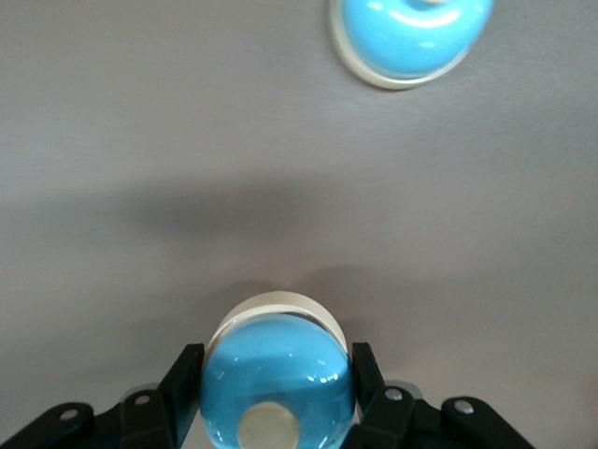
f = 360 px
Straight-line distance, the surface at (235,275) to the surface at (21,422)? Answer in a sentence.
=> The distance of the surface at (235,275) from the surface at (21,422) is about 159 mm.
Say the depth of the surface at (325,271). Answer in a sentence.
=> The surface at (325,271) has a depth from the camera of 190 mm.
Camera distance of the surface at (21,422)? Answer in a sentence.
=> The camera's distance to the surface at (21,422) comes out to 211 mm.
